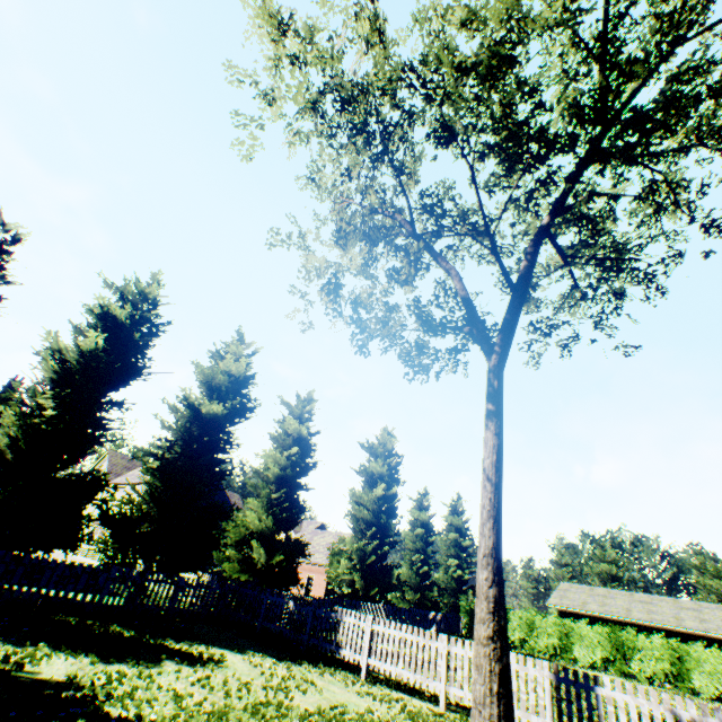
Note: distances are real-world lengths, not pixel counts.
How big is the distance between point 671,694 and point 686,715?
70.0ft

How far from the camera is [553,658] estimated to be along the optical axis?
27.0 meters

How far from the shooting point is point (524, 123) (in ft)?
39.2

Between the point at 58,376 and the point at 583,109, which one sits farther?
the point at 58,376

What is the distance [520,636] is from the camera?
93.8 ft

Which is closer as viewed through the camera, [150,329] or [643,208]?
[643,208]

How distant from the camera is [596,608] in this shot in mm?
28906

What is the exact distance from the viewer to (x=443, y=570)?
36281 mm

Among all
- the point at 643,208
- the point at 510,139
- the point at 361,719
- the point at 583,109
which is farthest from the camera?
the point at 643,208

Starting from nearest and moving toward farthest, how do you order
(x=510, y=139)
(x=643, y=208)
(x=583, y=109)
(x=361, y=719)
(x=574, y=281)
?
(x=361, y=719)
(x=583, y=109)
(x=510, y=139)
(x=643, y=208)
(x=574, y=281)

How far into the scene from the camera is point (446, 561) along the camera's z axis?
36281mm

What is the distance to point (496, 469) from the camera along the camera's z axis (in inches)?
364

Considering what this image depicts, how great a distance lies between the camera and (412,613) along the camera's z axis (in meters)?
25.4

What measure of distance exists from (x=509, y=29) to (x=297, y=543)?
22.8 metres

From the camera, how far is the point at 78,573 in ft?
35.2

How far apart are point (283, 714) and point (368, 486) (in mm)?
22069

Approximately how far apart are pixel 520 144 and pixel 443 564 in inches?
1433

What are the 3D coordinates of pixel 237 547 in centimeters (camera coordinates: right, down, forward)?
(-656, 992, 1917)

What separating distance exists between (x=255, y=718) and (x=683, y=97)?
20.1 metres

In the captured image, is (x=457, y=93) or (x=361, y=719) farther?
(x=457, y=93)

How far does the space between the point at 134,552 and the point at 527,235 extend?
19095 millimetres

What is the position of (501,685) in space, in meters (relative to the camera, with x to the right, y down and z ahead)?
(2.75, 6.36, 7.08)

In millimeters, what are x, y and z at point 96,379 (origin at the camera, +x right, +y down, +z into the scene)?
(-9698, 682, 13234)
